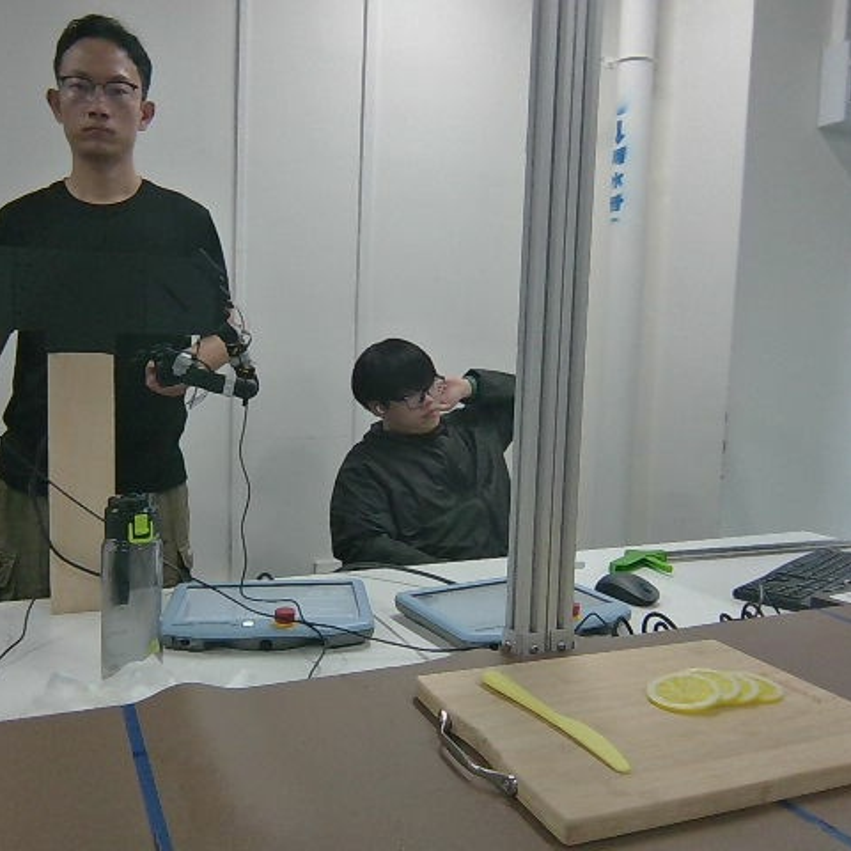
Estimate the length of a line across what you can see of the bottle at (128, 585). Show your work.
Physical size ≈ 6.5 cm
Endpoints: (101, 585), (160, 585)
Size in pixels = 160 - 101 = 59 px
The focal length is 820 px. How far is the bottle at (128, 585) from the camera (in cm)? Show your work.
Distance = focal length · physical size / size in pixels = 820 · 6.5 / 59 = 90.3 cm
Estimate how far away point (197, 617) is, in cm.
117.1
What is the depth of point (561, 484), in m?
0.806
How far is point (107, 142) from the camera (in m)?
1.524
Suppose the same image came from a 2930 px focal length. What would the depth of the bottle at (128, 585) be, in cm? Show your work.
Distance = focal length · physical size / size in pixels = 2930 · 6.5 / 59 = 322.8 cm
